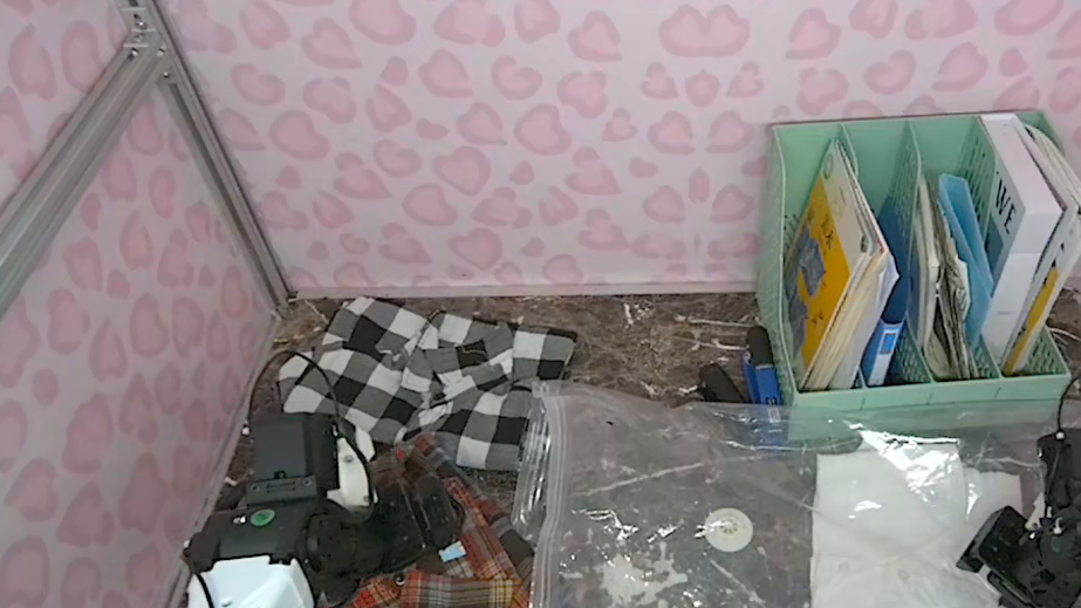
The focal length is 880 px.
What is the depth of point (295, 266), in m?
1.25
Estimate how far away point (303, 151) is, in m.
1.09
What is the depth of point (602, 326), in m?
1.21
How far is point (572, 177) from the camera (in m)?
1.13
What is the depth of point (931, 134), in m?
1.05
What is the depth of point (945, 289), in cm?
93.4
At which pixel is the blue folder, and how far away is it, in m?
(964, 233), 0.946 m
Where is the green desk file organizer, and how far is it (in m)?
(902, 266), 0.894 m
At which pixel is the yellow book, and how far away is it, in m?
(841, 270), 0.957 m
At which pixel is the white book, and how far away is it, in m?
(1023, 280), 1.011 m
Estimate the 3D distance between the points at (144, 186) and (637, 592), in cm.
70.6
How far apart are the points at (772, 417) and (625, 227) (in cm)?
34.3
